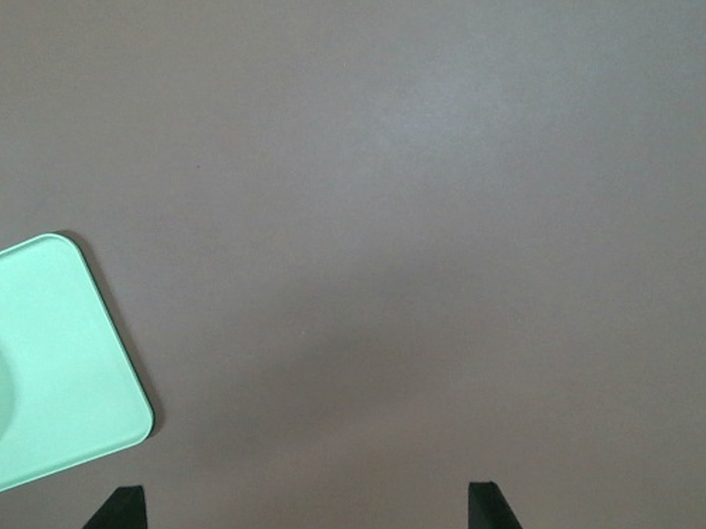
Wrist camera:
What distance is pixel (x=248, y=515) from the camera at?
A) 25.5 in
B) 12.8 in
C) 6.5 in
A) 25.5 in
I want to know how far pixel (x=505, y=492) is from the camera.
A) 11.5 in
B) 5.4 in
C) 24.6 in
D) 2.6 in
C) 24.6 in
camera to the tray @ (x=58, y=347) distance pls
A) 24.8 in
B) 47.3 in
A) 24.8 in
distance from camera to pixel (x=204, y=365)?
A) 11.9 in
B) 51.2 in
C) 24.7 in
C) 24.7 in
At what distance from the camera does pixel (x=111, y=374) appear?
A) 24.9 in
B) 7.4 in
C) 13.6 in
A) 24.9 in
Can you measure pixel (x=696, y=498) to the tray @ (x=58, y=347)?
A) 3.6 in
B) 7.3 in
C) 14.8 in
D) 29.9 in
D) 29.9 in
